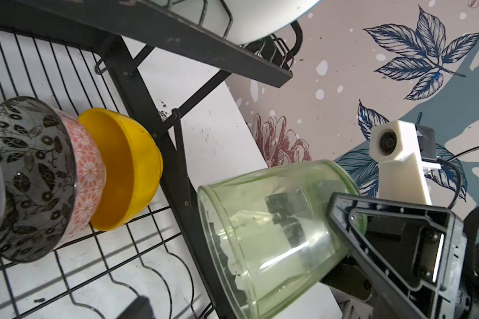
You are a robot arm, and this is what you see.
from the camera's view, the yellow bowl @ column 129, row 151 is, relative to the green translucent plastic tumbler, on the left.
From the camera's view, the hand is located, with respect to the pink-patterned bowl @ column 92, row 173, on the right.
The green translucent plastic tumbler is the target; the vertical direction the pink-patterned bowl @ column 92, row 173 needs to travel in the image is down.
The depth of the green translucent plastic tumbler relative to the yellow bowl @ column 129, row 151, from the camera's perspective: closer.
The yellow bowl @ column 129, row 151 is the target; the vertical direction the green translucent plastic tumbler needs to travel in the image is up.
